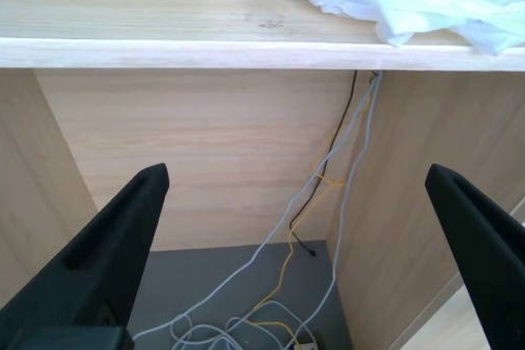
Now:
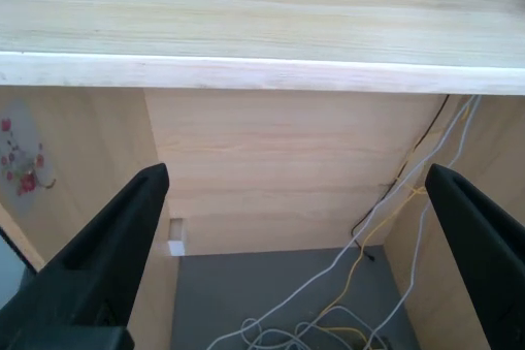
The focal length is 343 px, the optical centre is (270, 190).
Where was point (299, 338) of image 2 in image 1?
[228, 333]
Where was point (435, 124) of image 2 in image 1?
[346, 116]
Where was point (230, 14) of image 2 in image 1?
out of view
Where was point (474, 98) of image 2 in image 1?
[374, 85]
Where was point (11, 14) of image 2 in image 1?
out of view
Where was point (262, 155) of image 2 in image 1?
[176, 149]
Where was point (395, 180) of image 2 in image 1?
[322, 173]
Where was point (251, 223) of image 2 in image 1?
[184, 217]
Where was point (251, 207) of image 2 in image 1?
[179, 201]
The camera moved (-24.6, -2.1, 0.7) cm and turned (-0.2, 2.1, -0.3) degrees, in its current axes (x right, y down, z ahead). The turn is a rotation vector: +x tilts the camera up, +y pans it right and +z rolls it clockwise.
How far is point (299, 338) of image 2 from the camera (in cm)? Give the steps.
In image 1: (228, 333)
Lens distortion: small
With the camera's turn undone = (228, 333) rotated by (0.2, -2.1, 0.3) degrees = (214, 332)
Shift in x = 214 - 299 = -85 px
Pixels from centre = 214 - 270 = -56 px
Depth = (focal length · move right - pixels from centre · move ahead) / shift = (343 · (-24.6) - (-56) · 0.7) / (-85) = (-8437.8 - (-39.2)) / (-85) = -8398.6 / (-85) = 98.8 cm
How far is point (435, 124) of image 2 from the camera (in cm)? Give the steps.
In image 1: (346, 116)
Lens distortion: small
With the camera's turn undone = (346, 116) rotated by (0.2, -2.1, 0.3) degrees = (333, 116)
Shift in x = 333 - 435 = -102 px
Pixels from centre = 333 - 270 = 63 px
Depth = (focal length · move right - pixels from centre · move ahead) / shift = (343 · (-24.6) - 63 · 0.7) / (-102) = (-8437.8 - 44.1) / (-102) = -8481.9 / (-102) = 83.2 cm
